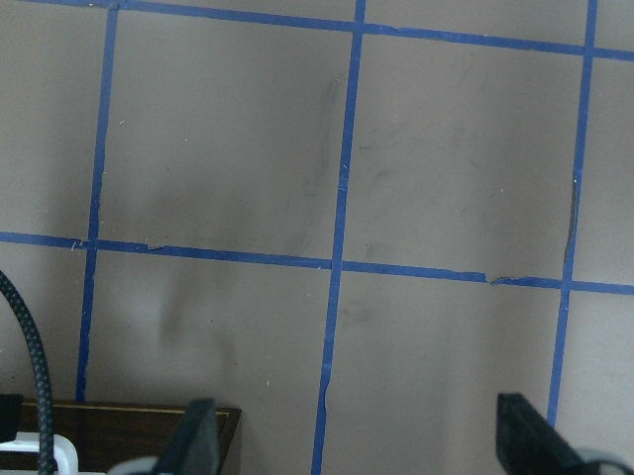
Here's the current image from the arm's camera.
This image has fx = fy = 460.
Q: Next, the distance between the surface at <43, 374> and the surface at <347, 192>. Reply in plain English.
A: About 0.299 meters, straight-line.
Q: Could you estimate how far the surface at <347, 192> is from the camera? Reply in plain English.
A: Its depth is about 0.464 meters.
Q: Which is the closer of the two, the surface at <43, 374> or the surface at <268, 22>? Reply in plain English.
A: The surface at <43, 374> is in front.
Q: between the surface at <120, 37> and the surface at <9, 455> which is further from camera
Reply in plain English.
A: The farther one is the surface at <120, 37>.
